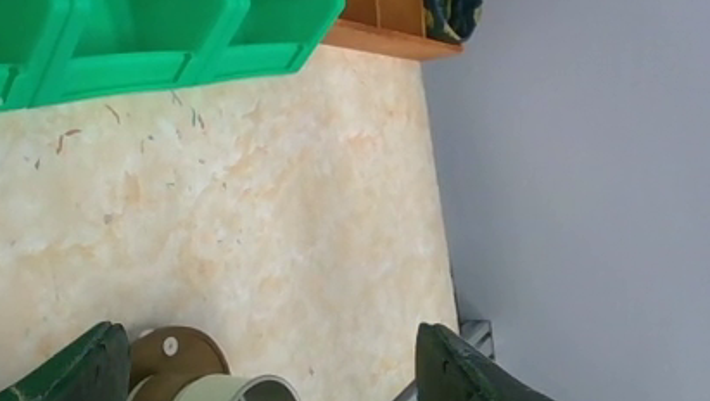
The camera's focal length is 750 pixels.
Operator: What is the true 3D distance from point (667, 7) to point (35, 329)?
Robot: 63.9 centimeters
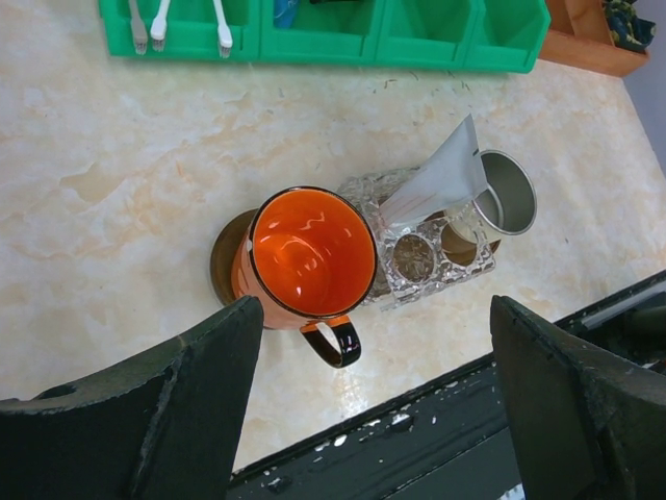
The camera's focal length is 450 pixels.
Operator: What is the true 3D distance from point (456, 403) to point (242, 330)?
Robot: 35.2 centimeters
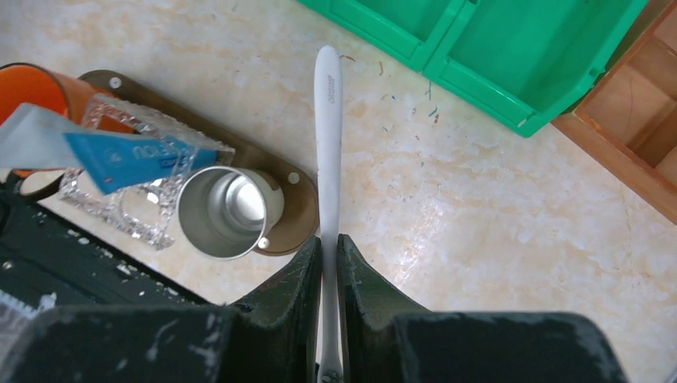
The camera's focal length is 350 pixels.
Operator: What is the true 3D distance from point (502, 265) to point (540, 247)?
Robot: 4.4 centimeters
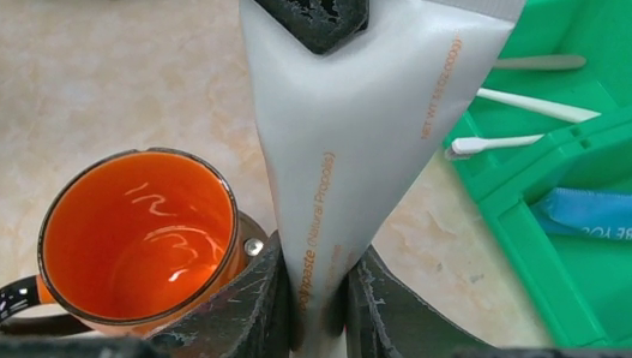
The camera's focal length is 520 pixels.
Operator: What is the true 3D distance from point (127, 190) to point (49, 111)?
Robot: 19.0 centimeters
